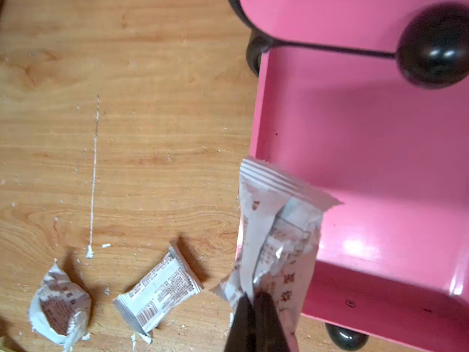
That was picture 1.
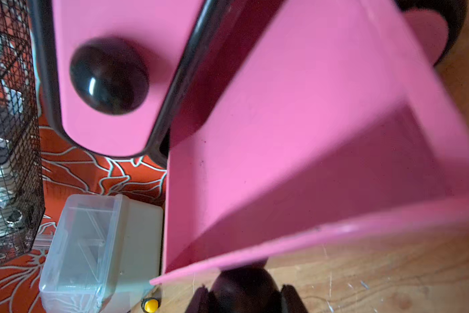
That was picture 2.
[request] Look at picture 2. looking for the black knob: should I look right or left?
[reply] Left
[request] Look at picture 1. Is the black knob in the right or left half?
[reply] Right
